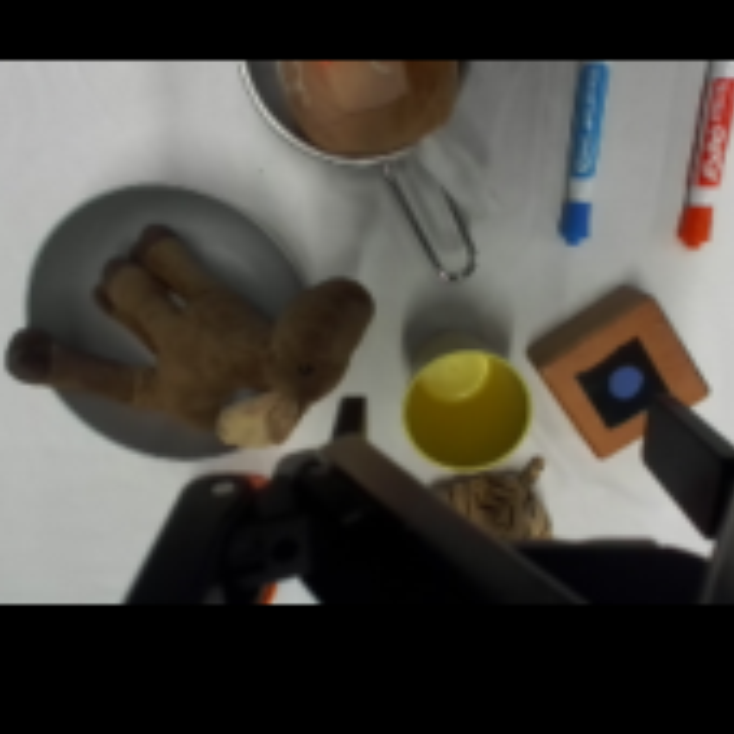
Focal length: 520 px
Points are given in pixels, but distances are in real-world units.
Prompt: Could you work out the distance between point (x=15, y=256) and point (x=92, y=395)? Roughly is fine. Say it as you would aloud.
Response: thirteen centimetres

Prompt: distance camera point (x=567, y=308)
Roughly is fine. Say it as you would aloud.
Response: thirty-seven centimetres

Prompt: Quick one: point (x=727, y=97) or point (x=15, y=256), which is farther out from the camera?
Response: point (x=15, y=256)

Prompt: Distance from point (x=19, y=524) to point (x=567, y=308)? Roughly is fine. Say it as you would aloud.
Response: forty-eight centimetres

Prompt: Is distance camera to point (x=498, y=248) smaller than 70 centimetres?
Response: yep

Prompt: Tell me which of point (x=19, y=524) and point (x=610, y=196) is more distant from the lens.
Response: point (x=19, y=524)

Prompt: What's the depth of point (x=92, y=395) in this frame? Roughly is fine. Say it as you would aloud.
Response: thirty-five centimetres

